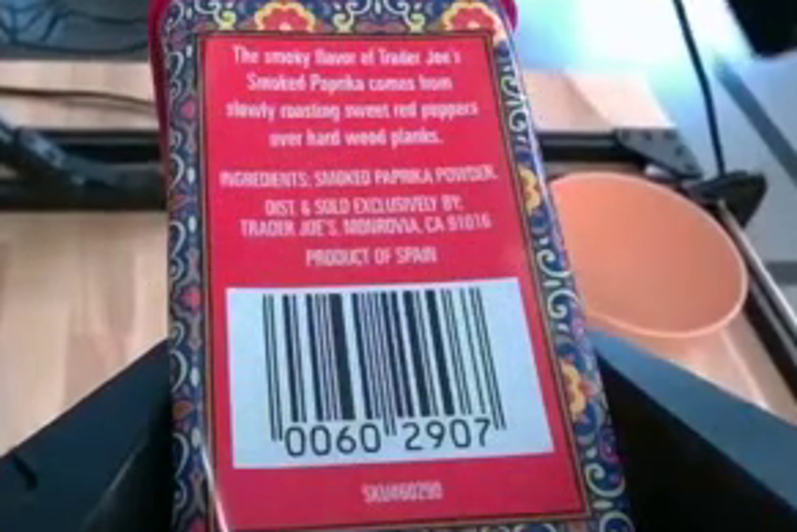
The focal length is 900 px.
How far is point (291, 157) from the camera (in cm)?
9.4
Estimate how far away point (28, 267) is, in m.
0.618
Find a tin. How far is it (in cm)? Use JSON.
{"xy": [406, 527], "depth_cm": 7.7}
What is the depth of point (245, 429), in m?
0.081
